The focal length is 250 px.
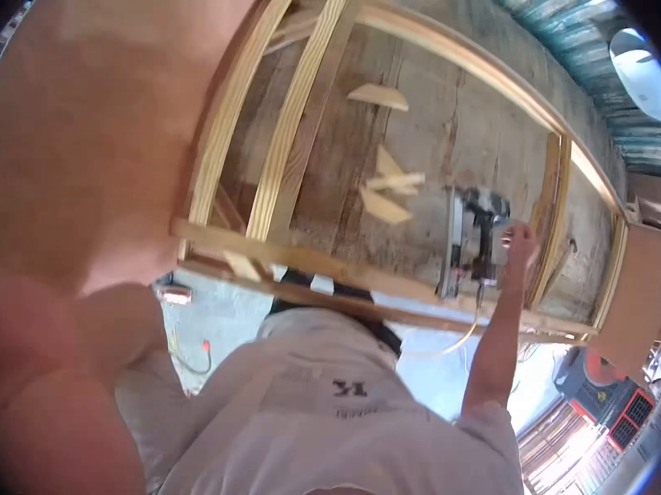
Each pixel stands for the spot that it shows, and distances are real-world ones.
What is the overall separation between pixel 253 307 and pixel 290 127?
1.235 meters

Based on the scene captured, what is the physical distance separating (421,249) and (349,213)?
0.207m

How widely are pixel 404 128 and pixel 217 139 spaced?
1.411ft

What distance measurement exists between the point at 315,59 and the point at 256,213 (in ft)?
1.138

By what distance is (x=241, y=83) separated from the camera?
0.412m

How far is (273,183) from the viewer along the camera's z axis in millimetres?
458

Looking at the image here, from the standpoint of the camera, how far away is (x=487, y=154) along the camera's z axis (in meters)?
0.597

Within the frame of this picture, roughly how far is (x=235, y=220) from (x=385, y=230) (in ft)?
1.158

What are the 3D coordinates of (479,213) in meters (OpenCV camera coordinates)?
(0.374, -0.087, 0.555)

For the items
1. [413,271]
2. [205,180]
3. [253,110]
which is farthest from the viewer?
[413,271]

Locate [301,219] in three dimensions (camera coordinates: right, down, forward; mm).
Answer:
(-65, -65, 577)

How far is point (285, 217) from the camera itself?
18.86 inches

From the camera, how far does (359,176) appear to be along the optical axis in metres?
0.572

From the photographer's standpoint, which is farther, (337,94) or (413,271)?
(413,271)

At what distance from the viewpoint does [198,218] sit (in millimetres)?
450

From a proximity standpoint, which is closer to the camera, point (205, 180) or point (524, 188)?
point (205, 180)

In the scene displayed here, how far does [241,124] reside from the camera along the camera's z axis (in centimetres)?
52.2

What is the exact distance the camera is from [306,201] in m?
0.573

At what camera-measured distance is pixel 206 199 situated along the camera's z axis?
44.7 cm

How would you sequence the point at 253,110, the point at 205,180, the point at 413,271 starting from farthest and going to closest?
the point at 413,271 → the point at 253,110 → the point at 205,180

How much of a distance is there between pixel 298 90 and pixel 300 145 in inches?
4.64

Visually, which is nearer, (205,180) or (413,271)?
(205,180)

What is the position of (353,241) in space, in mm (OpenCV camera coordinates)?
(54, -14, 600)
